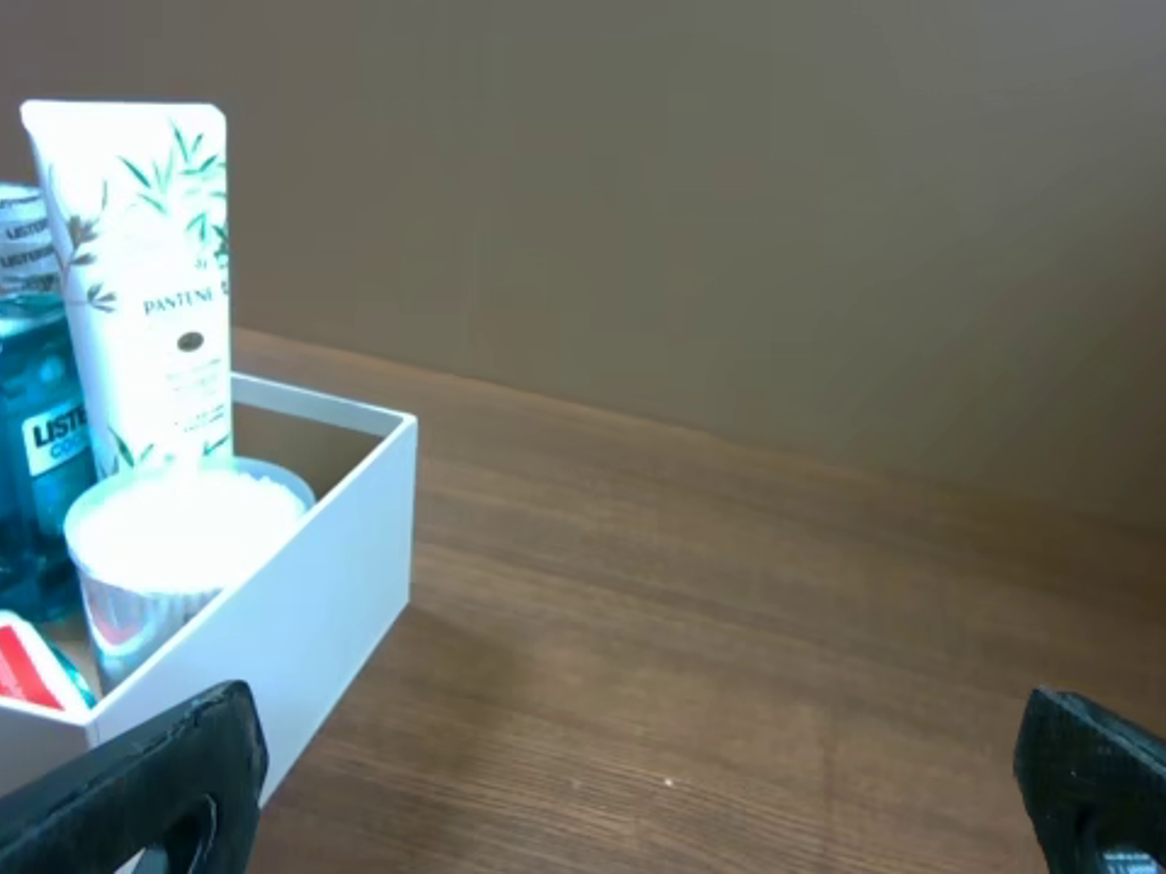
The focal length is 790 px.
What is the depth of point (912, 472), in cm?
62.9
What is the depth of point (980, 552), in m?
0.538
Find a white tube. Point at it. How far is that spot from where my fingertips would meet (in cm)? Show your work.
Where the fingertips would meet: pixel (659, 723), depth ~ 9.5 cm
White tube: pixel (129, 156), depth ~ 26.9 cm
Forward = object depth - fingertip depth = 26.9 - 9.5 = 17.4 cm
Right of the fingertips ~ -18.3 cm
Down from the fingertips ~ -13.1 cm
Total distance = sqrt(forward**2 + right**2 + down**2) = sqrt(17.4**2 + (-18.3)**2 + (-13.1)**2) = 28.4 cm
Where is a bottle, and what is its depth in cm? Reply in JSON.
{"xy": [1, 348], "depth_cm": 27.3}
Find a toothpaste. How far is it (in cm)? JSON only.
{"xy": [27, 671], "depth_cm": 27.5}
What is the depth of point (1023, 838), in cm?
32.4
